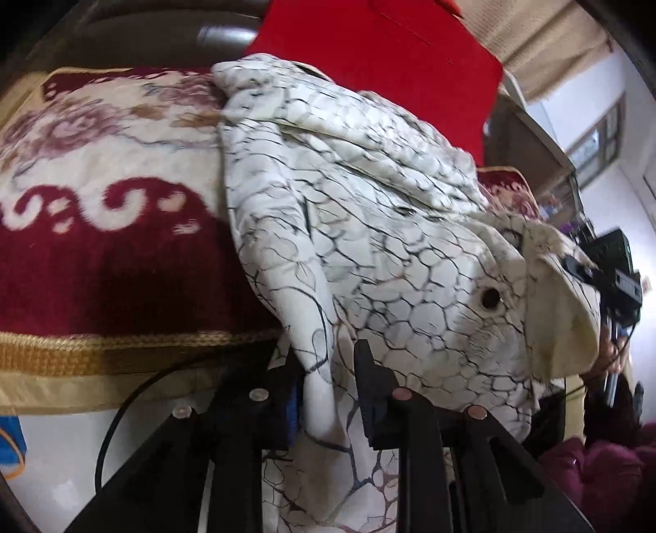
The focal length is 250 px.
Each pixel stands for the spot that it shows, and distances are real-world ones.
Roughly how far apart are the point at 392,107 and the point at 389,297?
16.84 inches

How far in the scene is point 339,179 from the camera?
19.2cm

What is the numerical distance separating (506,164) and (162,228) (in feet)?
4.547

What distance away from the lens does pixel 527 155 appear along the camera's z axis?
2.717 feet

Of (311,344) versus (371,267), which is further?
(371,267)

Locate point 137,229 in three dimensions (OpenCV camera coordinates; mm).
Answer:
(-117, -33, 120)

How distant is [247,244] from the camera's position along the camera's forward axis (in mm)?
110

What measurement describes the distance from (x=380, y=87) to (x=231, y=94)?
0.485 metres

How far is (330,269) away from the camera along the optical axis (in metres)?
0.156

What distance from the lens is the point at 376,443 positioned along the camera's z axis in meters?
0.067

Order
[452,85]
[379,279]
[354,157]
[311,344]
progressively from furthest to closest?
[452,85], [354,157], [379,279], [311,344]

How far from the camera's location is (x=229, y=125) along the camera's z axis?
0.173m

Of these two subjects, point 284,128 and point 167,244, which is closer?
point 167,244

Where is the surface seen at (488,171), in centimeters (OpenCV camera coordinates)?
(61.3, -42.9, 75.9)

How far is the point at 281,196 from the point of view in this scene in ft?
0.404

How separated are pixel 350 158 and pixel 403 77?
57.1 centimetres

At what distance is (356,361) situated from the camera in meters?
0.098

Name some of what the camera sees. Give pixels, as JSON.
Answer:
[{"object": "black cable", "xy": [120, 411]}, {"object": "red cushion", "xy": [390, 53]}]
